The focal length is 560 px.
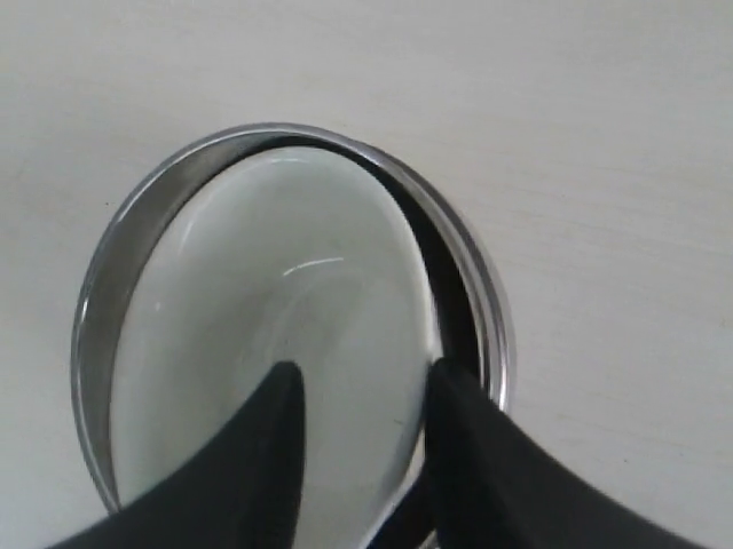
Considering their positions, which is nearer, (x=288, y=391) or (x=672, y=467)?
(x=288, y=391)

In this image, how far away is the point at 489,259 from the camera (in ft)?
0.717

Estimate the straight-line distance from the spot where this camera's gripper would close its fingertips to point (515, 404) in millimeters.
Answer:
109

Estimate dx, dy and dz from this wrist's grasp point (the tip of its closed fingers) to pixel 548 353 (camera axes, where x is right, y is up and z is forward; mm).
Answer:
(67, -5, 87)

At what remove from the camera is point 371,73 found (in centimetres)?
24.5

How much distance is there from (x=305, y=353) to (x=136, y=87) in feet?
0.653

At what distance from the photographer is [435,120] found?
9.13 inches

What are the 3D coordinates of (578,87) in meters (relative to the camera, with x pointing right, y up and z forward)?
(0.079, 0.061, 0.210)

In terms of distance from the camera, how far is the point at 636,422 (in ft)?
0.636

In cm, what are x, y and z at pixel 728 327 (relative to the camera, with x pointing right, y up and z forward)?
(11.8, -2.5, 18.5)

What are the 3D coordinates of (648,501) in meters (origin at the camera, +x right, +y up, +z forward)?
(0.095, -0.084, 0.190)

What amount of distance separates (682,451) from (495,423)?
0.134 meters

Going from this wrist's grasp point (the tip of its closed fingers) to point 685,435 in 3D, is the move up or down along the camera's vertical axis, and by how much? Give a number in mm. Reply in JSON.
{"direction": "down", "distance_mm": 29}

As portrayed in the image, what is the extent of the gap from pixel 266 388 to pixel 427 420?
32 mm

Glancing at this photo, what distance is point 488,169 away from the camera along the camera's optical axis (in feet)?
0.727

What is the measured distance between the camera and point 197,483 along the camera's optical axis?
7.2cm

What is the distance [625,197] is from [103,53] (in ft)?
0.907

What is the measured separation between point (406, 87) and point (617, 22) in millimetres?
82

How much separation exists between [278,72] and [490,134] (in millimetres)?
107

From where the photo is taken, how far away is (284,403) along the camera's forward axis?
0.312ft

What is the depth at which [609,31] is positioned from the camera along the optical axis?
0.681 ft

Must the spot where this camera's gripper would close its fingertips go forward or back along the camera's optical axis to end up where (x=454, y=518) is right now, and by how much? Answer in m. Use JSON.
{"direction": "back", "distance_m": 0.031}

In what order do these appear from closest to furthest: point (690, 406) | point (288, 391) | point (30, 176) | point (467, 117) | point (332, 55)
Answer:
point (288, 391)
point (690, 406)
point (467, 117)
point (332, 55)
point (30, 176)

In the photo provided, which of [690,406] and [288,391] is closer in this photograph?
[288,391]

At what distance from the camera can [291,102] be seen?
0.857 feet

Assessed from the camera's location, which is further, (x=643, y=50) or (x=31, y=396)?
(x=31, y=396)

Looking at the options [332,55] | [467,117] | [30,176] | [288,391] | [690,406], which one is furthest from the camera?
[30,176]
